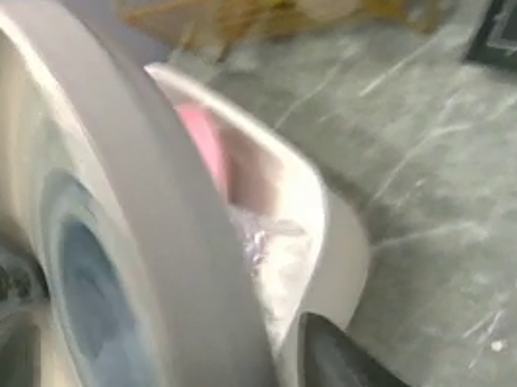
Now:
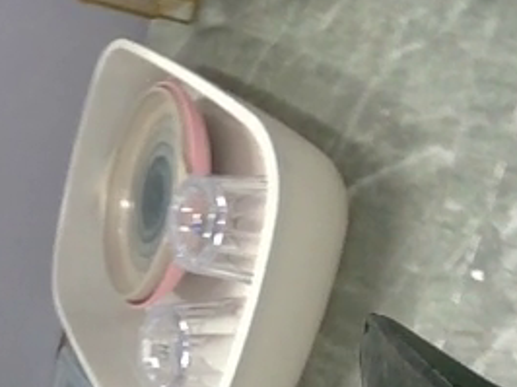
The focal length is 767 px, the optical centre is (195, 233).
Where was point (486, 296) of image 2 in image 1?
[504, 366]
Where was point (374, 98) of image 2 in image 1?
[410, 167]
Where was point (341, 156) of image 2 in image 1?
[368, 215]
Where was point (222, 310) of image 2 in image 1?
hidden
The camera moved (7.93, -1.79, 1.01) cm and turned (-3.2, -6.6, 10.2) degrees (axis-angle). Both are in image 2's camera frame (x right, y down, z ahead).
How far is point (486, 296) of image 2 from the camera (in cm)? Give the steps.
In image 1: (504, 366)
Lens distortion: small
Corrected for the turn = (504, 366) rotated by (3.2, 6.6, -10.2) degrees = (626, 261)
Parallax in x = 626 - 486 = 140 px
Pixels from centre = 626 - 195 = 431 px
Depth = (focal length · move right - pixels from centre · move ahead) / parallax = (767 · 7.93 - 431 · 1.01) / 140 = (6082.31 - 435.31) / 140 = 5647 / 140 = 40.3 cm
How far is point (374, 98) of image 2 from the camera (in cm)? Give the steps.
In image 1: (410, 167)
Lens distortion: small
Corrected for the turn = (410, 167) rotated by (3.2, 6.6, -10.2) degrees = (491, 73)
Parallax in x = 491 - 374 = 117 px
Pixels from centre = 491 - 195 = 296 px
Depth = (focal length · move right - pixels from centre · move ahead) / parallax = (767 · 7.93 - 296 · 1.01) / 117 = (6082.31 - 298.96) / 117 = 5783.35 / 117 = 49.4 cm
